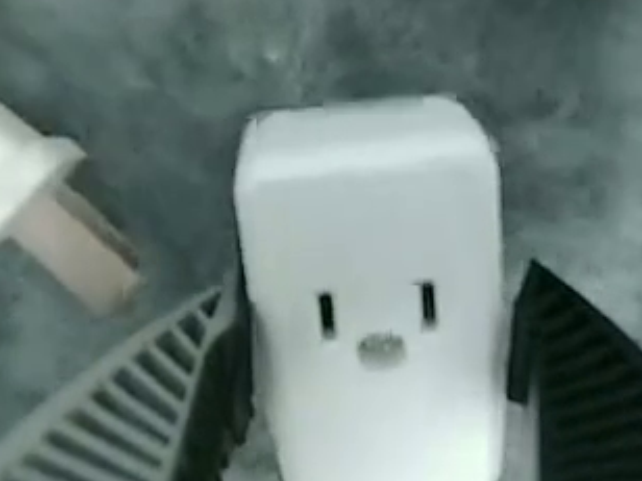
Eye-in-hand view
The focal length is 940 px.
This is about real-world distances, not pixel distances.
The distance separating point (x=428, y=142) and point (x=149, y=282) is roughly 0.05 meters.
Point (x=574, y=311) lies at a distance from point (x=630, y=298) of about 0.03 meters.
The distance between the lens and the small white outlet socket near (x=369, y=280) is 0.11 meters.
Relative to the camera, point (x=428, y=142) sits at a depth of 0.10 meters.
Looking through the camera, point (x=476, y=438) is about 0.12 meters away.
The 3D distance between the small white outlet socket near (x=369, y=280) and point (x=78, y=148) comes to 0.04 meters.
From the lens, point (x=574, y=311) is about 0.11 meters away.
The depth at point (x=451, y=307) is 0.11 meters.
